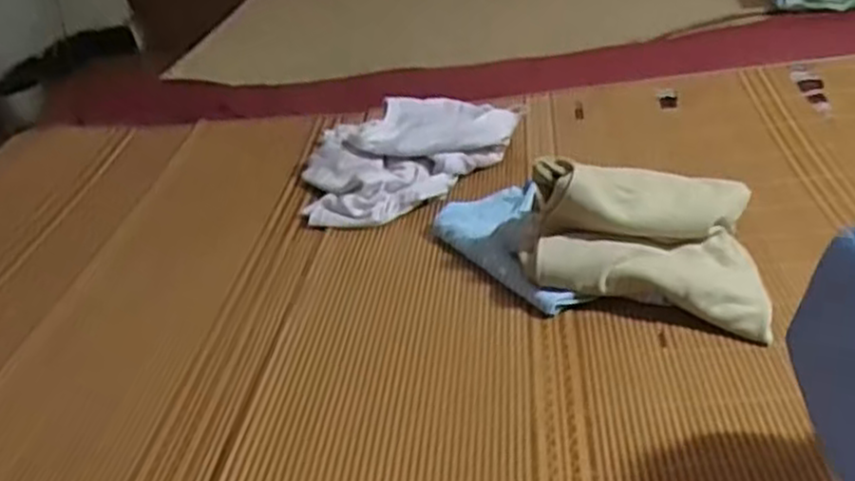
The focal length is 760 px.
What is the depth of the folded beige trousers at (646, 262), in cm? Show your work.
Edge pixels: (518, 257), (771, 301)
Real size ≈ 26.9 cm
Apparent size = sqrt((771 - 518)^2 + (301 - 257)^2) = 257 px
Distance from the camera = focal length * real size / apparent size = 760 * 26.9 / 257 = 79.5 cm
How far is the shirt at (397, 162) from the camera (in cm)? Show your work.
Edge pixels: (303, 216), (515, 111)
Real size ≈ 33.5 cm
Apparent size = sqrt((515 - 303)^2 + (216 - 111)^2) = 237 px
Distance from the camera = focal length * real size / apparent size = 760 * 33.5 / 237 = 107.4 cm
